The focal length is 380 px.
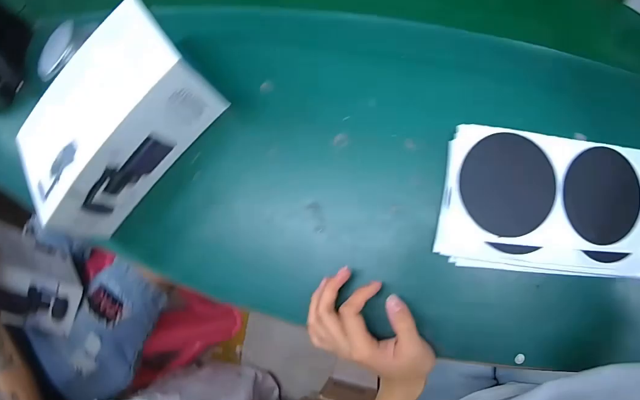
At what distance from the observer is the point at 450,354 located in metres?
0.321

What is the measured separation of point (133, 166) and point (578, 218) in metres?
0.446

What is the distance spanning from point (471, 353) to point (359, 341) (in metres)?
0.117

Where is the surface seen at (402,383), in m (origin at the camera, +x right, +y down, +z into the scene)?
(0.072, 0.177, 0.320)

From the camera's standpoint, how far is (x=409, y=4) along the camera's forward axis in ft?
1.308

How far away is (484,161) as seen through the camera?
309 millimetres

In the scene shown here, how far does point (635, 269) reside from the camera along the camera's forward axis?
26.3 centimetres

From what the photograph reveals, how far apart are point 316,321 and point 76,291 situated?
0.536m

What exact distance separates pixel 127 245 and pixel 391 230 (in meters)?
0.332

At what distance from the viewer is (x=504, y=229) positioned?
11.65 inches

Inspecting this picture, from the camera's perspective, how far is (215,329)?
106.1 cm

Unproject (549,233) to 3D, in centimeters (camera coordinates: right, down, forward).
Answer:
(20.3, 3.5, 28.8)

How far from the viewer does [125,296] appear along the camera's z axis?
24.37 inches

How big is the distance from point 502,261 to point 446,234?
5.7 centimetres

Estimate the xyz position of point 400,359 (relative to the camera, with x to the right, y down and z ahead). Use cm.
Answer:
(6.5, 13.8, 29.6)

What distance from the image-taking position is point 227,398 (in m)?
0.776

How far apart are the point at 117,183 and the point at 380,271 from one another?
0.950ft

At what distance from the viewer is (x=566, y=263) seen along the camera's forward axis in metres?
0.284
